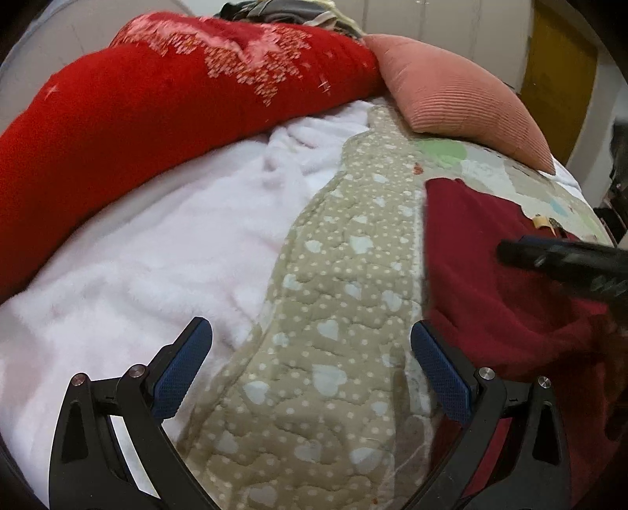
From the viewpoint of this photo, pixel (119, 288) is 5.1 inches away.
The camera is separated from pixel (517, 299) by 5.0 inches.
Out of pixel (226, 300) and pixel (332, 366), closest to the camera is pixel (332, 366).
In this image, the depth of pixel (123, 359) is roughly 4.2 inches.
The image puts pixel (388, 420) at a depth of 3.8 inches.
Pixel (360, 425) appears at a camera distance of 3.7 inches.
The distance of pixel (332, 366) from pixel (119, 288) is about 5.9 inches.
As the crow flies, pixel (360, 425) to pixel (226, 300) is 3.9 inches.
